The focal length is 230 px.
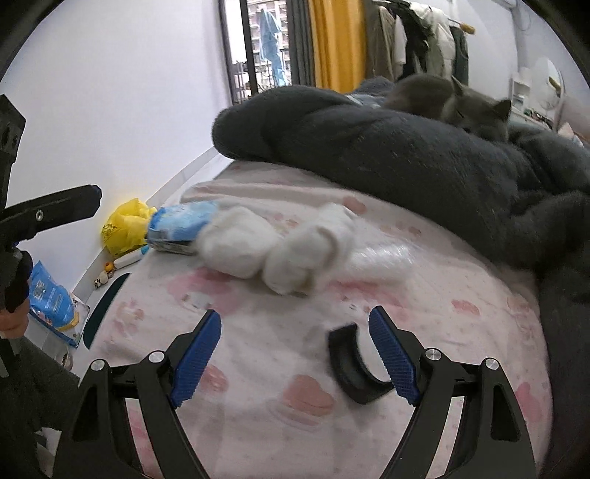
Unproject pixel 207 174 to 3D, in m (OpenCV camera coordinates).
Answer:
(-0.647, -0.545, 1.523)

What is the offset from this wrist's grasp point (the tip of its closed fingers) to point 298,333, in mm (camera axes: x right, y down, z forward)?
(1, 20, 15)

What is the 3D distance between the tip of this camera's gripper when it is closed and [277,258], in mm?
37

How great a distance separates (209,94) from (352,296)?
211.3cm

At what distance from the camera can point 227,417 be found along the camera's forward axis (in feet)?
0.327

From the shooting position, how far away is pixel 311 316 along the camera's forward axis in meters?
0.154

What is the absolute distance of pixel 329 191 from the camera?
27.1cm

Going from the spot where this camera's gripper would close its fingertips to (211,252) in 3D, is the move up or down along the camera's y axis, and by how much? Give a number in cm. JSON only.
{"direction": "up", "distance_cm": 3.3}

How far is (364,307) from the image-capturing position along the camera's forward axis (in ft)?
0.517

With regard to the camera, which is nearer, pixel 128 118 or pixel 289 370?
pixel 289 370

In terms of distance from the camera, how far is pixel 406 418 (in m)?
0.092

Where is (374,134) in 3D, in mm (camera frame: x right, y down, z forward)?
(100, -144, 247)

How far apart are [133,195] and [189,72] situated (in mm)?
1085

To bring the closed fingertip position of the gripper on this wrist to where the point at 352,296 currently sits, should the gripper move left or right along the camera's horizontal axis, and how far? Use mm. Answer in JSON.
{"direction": "right", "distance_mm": 43}

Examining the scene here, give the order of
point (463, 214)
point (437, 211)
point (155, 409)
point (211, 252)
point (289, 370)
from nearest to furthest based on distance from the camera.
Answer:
point (155, 409)
point (289, 370)
point (211, 252)
point (463, 214)
point (437, 211)

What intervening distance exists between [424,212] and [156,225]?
286 mm

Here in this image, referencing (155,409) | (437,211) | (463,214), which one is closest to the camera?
(155,409)

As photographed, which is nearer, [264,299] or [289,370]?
[289,370]

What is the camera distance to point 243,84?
1909 millimetres

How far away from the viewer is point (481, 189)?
0.175 meters

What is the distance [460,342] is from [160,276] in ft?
0.869

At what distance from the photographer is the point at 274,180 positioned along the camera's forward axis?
325 mm

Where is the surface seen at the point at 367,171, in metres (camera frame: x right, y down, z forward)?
(0.090, -0.096, 0.263)

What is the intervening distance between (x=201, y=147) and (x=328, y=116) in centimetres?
167.7

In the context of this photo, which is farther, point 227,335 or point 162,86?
point 162,86

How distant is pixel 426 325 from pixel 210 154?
1.993 meters

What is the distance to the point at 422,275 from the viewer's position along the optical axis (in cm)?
17.8
